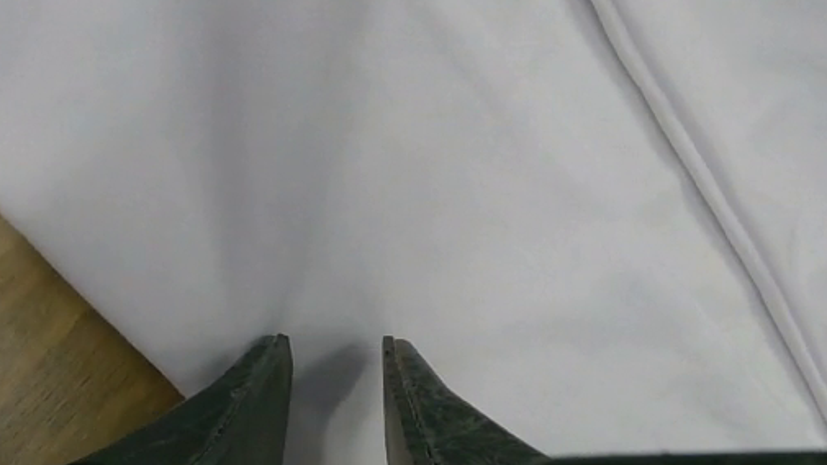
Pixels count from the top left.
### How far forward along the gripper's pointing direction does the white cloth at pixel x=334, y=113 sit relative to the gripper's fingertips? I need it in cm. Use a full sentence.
The forward distance from the fingertips along the tool axis to the white cloth at pixel x=334, y=113 is 4 cm.

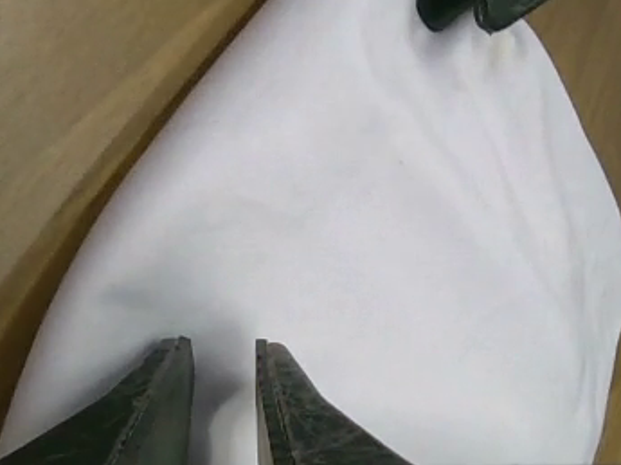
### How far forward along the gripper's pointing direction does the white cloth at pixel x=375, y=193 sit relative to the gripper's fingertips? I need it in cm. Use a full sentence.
The forward distance from the fingertips along the tool axis to the white cloth is 6 cm.

